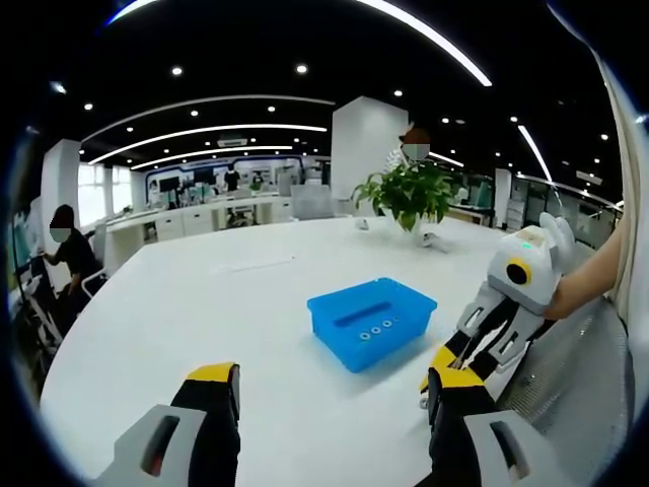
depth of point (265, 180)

approximately 4870 mm

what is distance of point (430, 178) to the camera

approximately 690 mm

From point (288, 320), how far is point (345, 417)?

approximately 201 mm

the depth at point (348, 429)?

approximately 172 mm

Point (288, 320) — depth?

approximately 352 mm

